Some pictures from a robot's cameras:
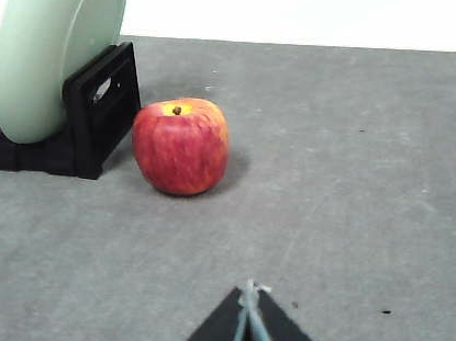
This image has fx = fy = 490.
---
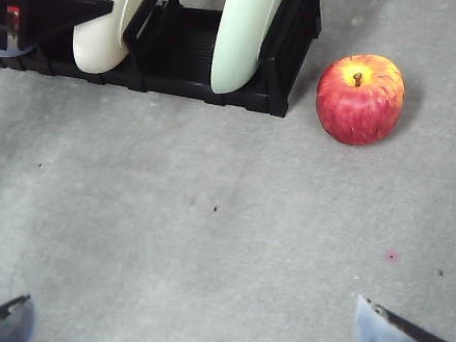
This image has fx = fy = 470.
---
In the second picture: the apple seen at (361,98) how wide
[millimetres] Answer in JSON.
{"value_mm": 68}
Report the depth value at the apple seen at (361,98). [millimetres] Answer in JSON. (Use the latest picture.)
{"value_mm": 377}
